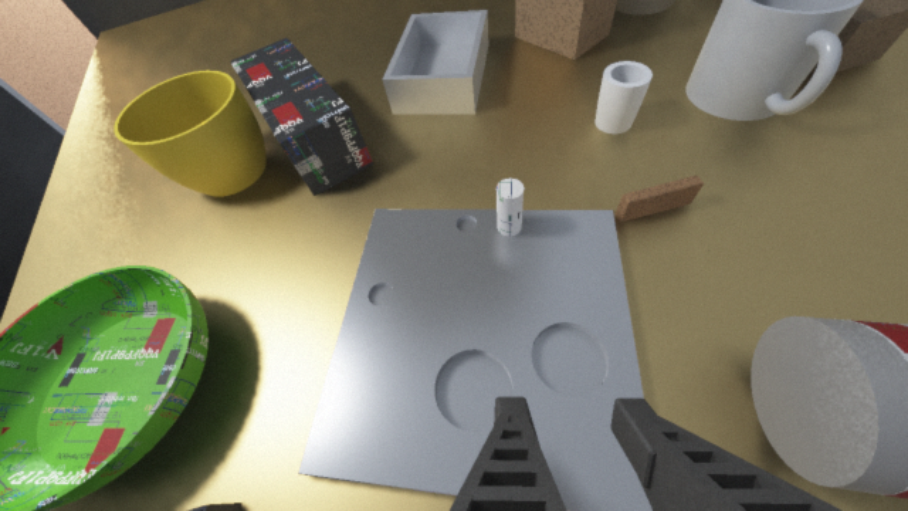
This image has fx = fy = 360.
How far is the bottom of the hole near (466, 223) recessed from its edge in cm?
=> 0.4
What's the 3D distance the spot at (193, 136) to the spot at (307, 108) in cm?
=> 8.1
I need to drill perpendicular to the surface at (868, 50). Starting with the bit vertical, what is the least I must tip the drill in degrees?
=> 90
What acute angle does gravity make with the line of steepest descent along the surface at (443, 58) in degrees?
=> 90
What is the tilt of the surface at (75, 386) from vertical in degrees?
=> 90
